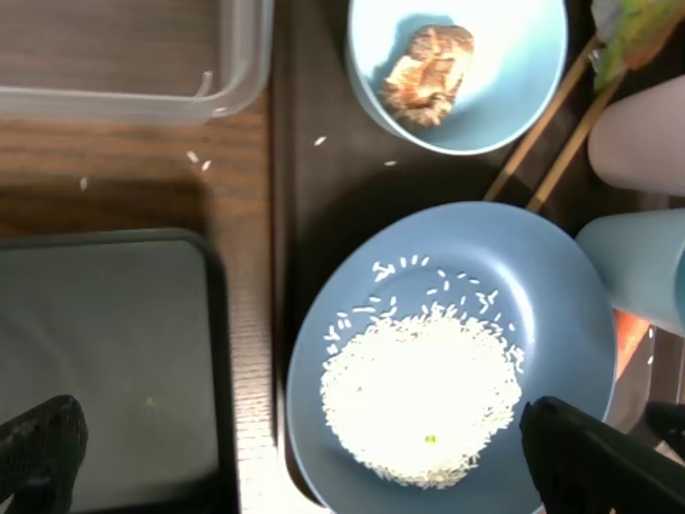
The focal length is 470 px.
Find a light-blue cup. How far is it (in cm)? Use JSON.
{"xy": [677, 257], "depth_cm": 23.2}
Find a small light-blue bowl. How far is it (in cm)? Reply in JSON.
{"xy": [518, 27], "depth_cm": 25.8}
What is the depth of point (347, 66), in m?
0.258
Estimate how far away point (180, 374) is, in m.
0.269
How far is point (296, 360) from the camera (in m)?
0.242
